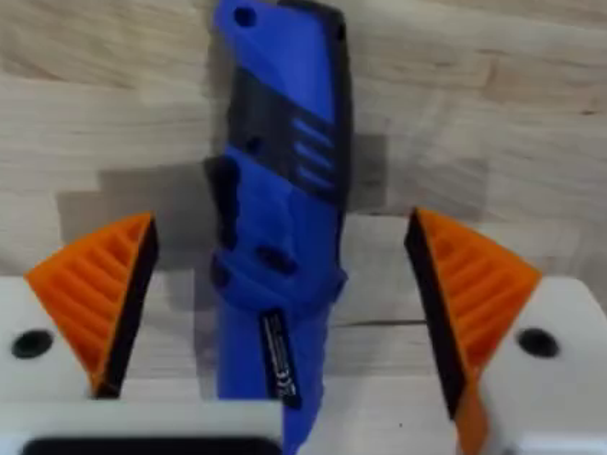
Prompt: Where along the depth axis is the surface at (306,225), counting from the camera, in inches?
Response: Somewhere near 7.5 in.

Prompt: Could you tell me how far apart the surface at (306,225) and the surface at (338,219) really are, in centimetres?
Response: Best guess: 1.5 cm.

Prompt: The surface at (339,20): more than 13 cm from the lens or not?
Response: yes

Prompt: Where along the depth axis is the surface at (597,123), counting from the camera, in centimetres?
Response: Close to 24.7 cm.

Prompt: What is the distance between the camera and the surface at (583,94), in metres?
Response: Approximately 0.238 m.

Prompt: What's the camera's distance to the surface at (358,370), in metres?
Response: 0.278 m or so.

